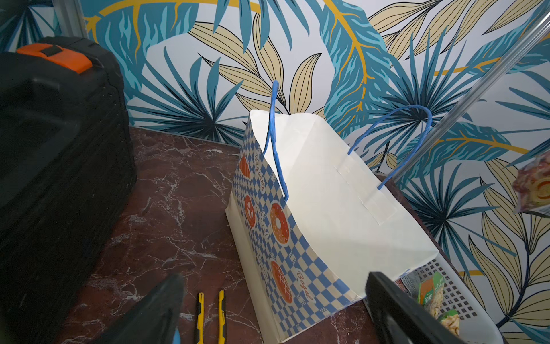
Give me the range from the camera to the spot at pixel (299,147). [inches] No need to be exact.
Estimated at 17 inches.
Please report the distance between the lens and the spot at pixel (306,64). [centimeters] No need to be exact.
Roughly 57 centimeters.
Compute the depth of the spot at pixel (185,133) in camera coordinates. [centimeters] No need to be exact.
Approximately 65 centimeters.
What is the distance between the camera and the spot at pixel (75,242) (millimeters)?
It's 264 millimeters away.
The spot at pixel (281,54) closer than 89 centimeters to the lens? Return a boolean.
true
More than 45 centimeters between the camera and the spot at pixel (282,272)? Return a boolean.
false
